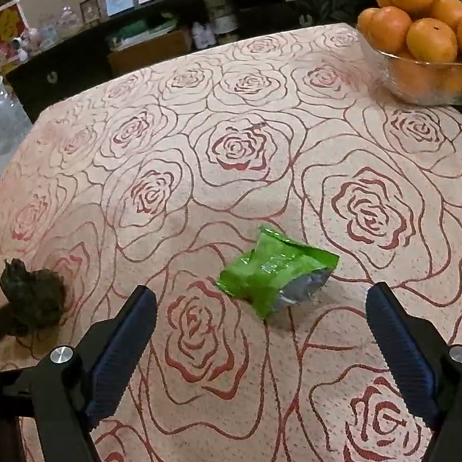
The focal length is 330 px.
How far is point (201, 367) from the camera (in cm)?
17.4
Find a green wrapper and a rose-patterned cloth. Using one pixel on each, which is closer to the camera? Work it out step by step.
Green wrapper: at (280, 272), depth ≈ 18.3 cm
Rose-patterned cloth: at (248, 430), depth ≈ 14.4 cm
Comparison: 14.4 < 18.3
Closer to the camera: rose-patterned cloth
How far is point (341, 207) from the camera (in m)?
0.239
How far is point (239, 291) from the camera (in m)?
0.198
